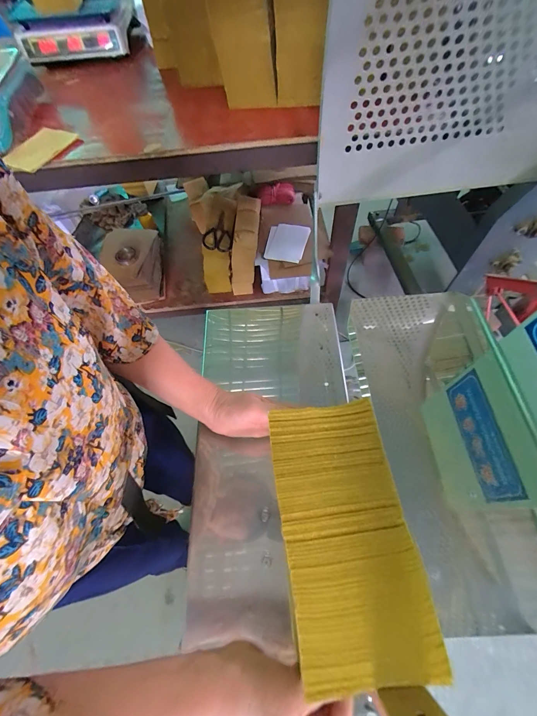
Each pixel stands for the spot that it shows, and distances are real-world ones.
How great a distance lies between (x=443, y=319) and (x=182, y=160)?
0.890 metres

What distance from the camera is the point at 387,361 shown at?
3.854 feet

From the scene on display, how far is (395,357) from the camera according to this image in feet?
3.764

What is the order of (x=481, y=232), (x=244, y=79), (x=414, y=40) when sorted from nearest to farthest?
(x=414, y=40) < (x=244, y=79) < (x=481, y=232)

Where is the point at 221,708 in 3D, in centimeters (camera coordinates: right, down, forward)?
(-3.9, 28.9, 24.7)

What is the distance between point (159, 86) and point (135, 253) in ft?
1.604

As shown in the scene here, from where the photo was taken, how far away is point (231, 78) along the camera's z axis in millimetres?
678

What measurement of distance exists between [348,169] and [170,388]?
0.605 metres

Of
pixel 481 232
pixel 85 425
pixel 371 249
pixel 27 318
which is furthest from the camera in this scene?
pixel 371 249

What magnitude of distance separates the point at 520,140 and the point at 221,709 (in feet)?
3.177

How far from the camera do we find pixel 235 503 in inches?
36.92

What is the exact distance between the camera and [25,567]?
0.633ft

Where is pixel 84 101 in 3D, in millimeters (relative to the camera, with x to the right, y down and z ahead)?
(-526, -732, 855)

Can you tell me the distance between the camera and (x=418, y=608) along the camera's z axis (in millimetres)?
256

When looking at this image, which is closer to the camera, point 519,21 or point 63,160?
point 519,21

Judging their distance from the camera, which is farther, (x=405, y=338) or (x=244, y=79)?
(x=405, y=338)

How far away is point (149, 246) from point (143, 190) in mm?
393

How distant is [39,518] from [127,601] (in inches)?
41.28

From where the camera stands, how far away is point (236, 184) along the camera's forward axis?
1.135 meters

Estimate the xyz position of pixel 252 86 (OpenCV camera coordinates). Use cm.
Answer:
(-3.5, -61.2, 67.4)

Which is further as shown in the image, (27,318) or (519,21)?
(519,21)

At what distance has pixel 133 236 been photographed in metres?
1.121

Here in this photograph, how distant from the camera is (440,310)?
968 mm
